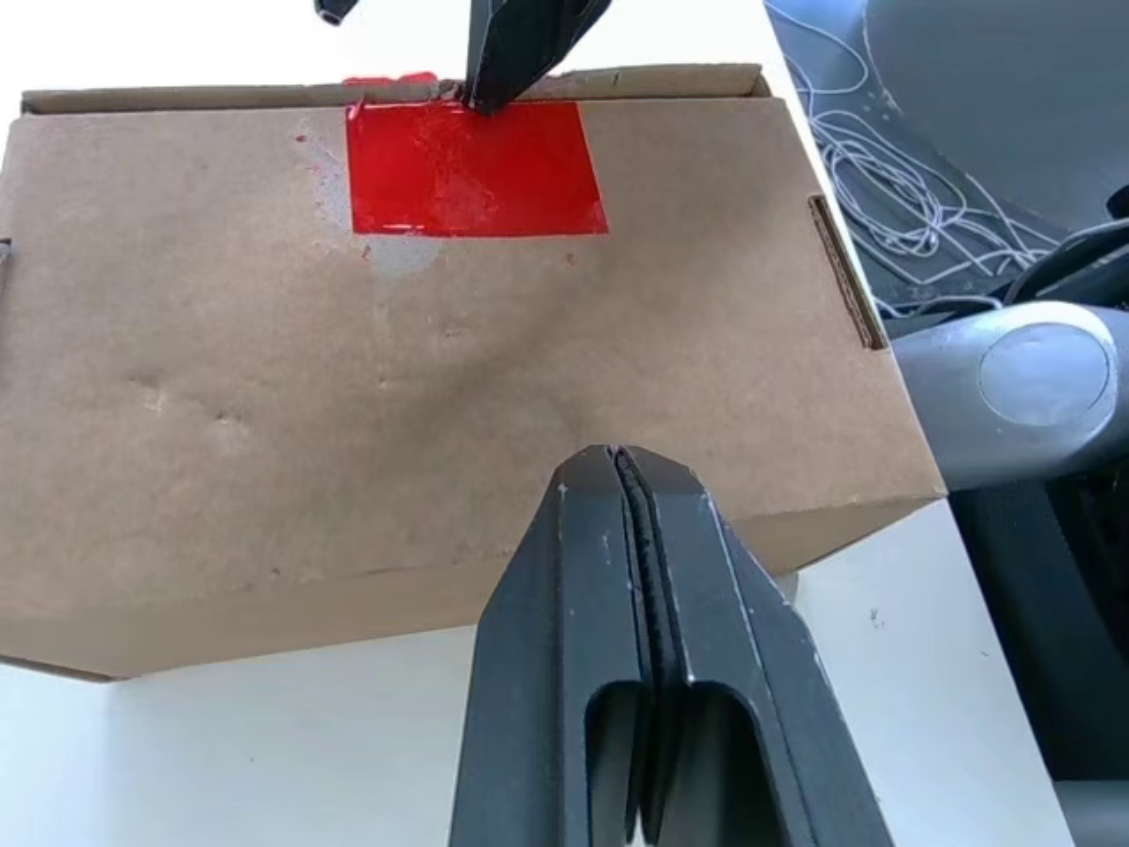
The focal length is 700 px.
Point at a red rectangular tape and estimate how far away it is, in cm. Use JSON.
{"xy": [436, 168], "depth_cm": 11.3}
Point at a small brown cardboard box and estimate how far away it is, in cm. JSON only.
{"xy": [288, 427], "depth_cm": 9.2}
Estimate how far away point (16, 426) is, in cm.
8.8
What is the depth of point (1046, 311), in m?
0.272
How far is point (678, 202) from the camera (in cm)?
11.7
